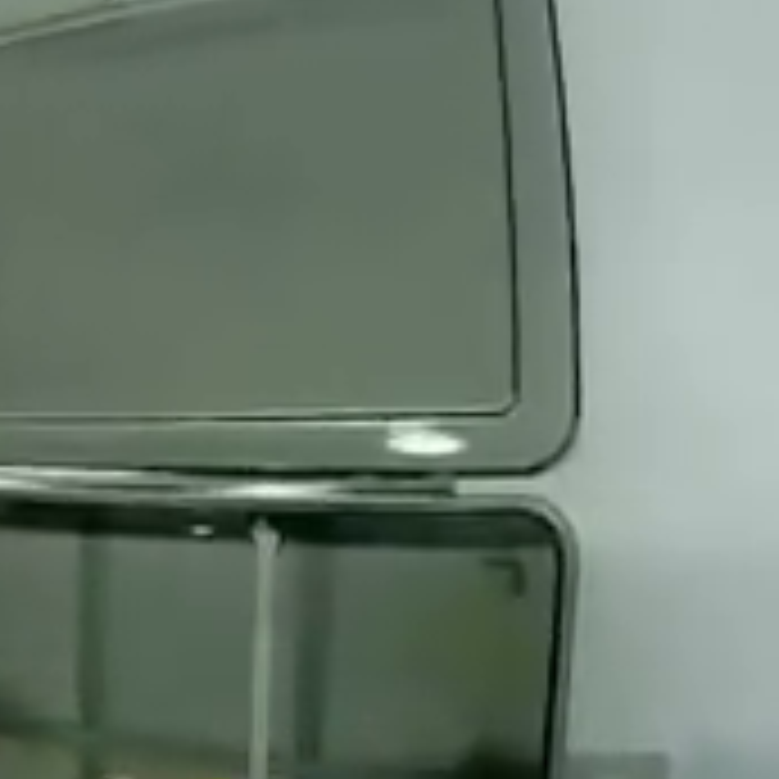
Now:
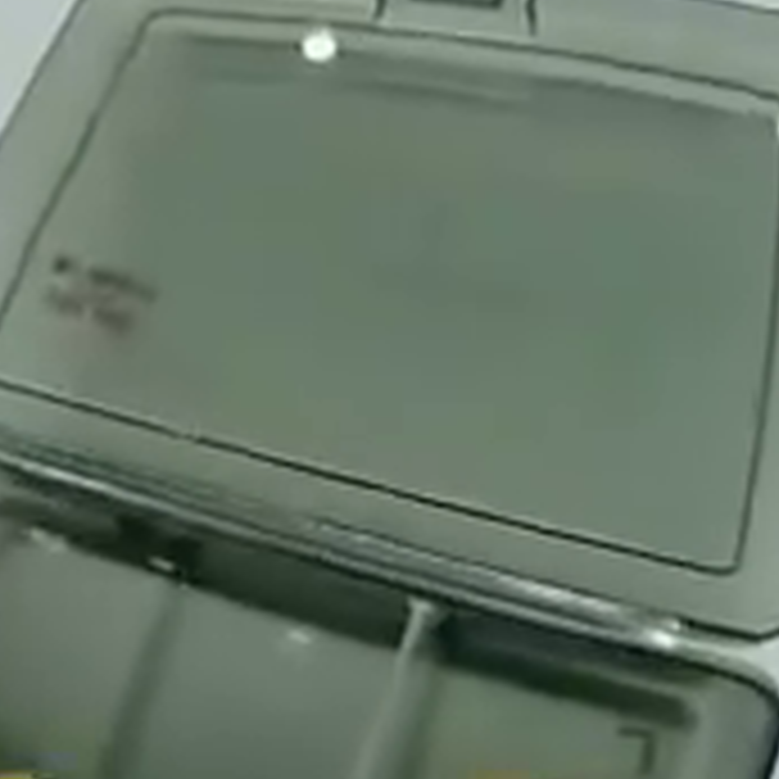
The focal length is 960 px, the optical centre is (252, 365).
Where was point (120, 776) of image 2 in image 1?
[95, 707]
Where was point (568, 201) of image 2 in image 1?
[305, 110]
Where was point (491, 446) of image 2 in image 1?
[281, 353]
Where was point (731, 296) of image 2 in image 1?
[468, 154]
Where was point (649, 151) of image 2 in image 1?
[370, 39]
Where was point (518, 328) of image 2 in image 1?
[284, 241]
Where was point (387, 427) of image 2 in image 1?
[193, 362]
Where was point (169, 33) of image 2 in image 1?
out of view
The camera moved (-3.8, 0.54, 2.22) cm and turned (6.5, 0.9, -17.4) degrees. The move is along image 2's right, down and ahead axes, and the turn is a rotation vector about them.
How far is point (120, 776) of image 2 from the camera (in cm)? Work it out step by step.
Same point in image 1: (95, 707)
Lens distortion: too large to triangulate
Depth ≈ 17.3 cm
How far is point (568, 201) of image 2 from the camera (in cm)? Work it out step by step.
Same point in image 1: (305, 110)
Lens distortion: too large to triangulate
Depth ≈ 16.4 cm
